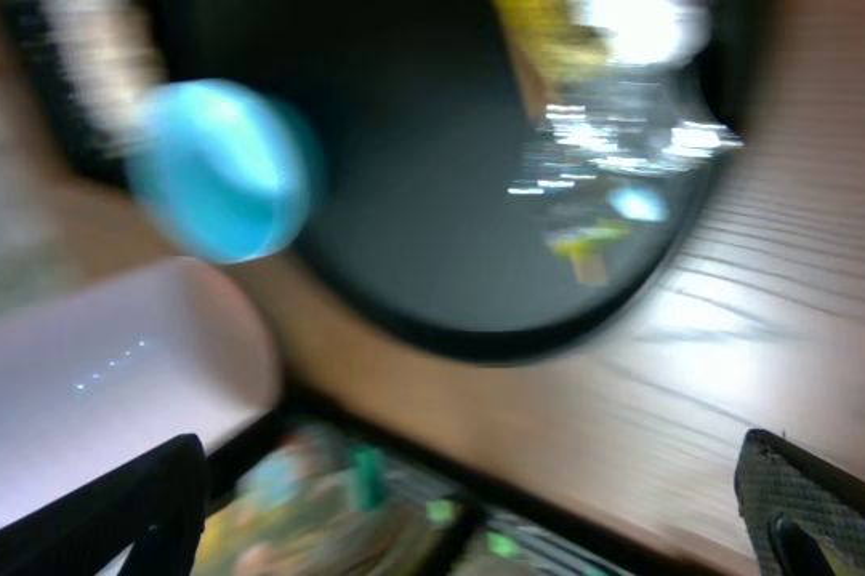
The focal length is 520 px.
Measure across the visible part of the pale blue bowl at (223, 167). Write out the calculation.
Physical size ~ 12.0 cm
Edges: (142, 145), (314, 202)
Size in the image = sqrt((314 - 142)**2 + (202 - 145)**2) = 181 px
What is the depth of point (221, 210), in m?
0.389
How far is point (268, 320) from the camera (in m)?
0.506
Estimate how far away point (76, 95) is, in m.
0.499
